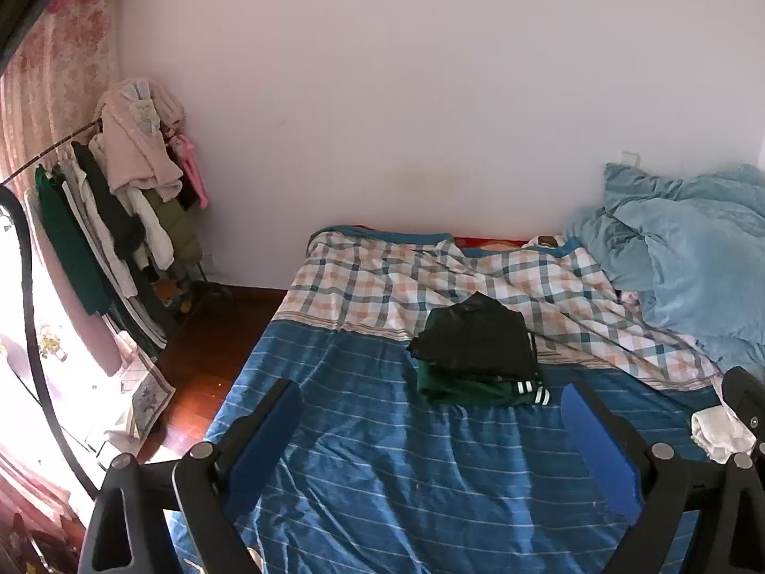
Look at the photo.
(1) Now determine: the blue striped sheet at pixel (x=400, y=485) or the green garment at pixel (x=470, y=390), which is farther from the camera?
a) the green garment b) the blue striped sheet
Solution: a
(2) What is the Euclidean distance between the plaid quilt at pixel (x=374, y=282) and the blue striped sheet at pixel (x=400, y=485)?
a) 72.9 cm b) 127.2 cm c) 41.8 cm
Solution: a
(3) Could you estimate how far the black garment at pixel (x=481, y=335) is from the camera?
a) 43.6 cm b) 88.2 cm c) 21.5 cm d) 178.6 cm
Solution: b
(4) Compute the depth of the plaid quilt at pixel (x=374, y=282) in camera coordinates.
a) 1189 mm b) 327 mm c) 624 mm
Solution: a
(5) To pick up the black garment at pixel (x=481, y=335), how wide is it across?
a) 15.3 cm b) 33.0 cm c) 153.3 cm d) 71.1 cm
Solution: b
